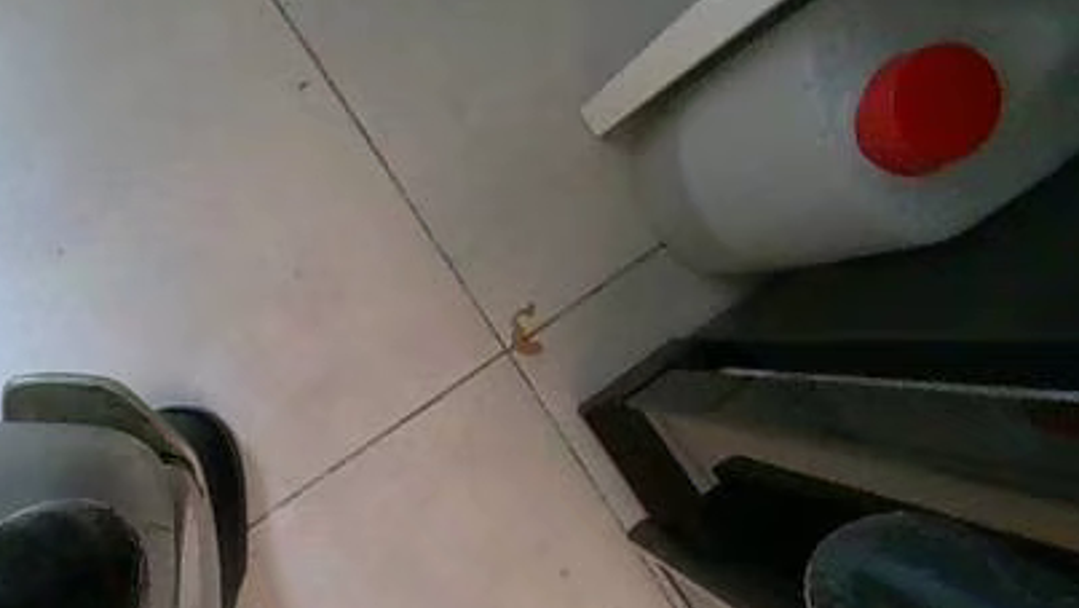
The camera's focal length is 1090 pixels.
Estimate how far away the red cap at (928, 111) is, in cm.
38.7
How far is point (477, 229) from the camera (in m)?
0.608
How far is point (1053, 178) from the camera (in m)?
0.405
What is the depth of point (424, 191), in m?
0.603
